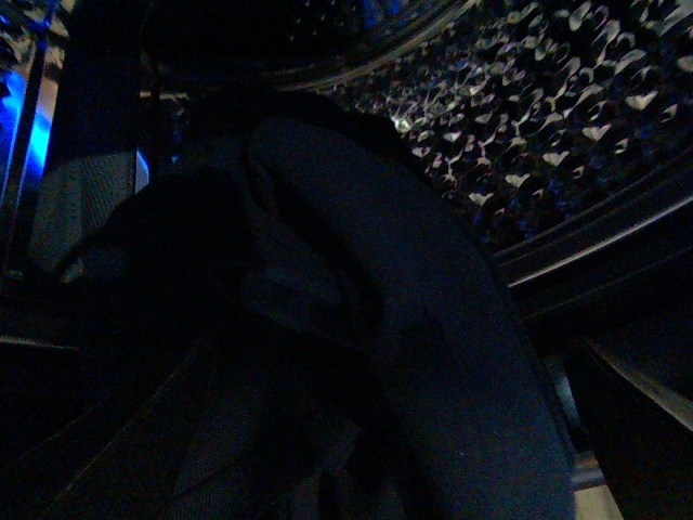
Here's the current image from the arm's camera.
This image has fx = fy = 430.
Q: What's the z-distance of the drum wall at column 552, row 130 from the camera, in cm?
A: Depth: 34.7 centimeters.
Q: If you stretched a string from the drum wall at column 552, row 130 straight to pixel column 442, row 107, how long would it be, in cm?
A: The distance is about 13.1 centimeters.
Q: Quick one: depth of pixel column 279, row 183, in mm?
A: Roughly 184 millimeters from the viewpoint.
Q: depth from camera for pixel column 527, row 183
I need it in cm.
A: 34.5 centimeters from the camera.
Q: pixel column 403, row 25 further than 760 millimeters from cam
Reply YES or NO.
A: NO.
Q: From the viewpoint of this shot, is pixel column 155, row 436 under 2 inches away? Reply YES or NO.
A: NO.
